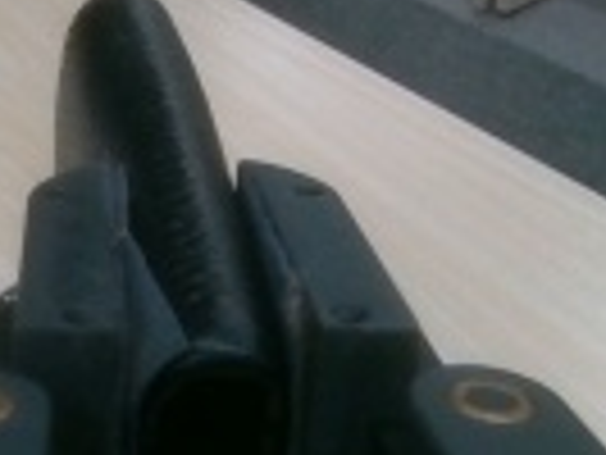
Along the viewing direction, how far away is point (476, 252)?
[1] 0.162 m [2] 0.353 m [3] 0.074 m [4] 0.769 m
-> [2]
Is the gap between the camera and point (344, 97) smaller than 0.6 m?
[1] No [2] Yes
-> [2]
How far is point (353, 20) from where the picture was taken?
[1] 1.729 m [2] 2.580 m [3] 3.850 m [4] 1.159 m
-> [1]
What depth would a depth sensor at the camera report for point (170, 452)?
[1] 0.549 m [2] 0.153 m [3] 0.080 m [4] 0.289 m
-> [3]
Point (193, 361) and point (280, 2): which of them is farther from the lens?
[1] point (280, 2) [2] point (193, 361)
-> [1]
What is the depth value of point (170, 416)?
[1] 0.141 m [2] 0.025 m [3] 0.079 m [4] 0.044 m
-> [3]
What distance is there between point (280, 2) and point (353, 20)?
[1] 0.537 m [2] 0.136 m [3] 0.271 m
-> [2]
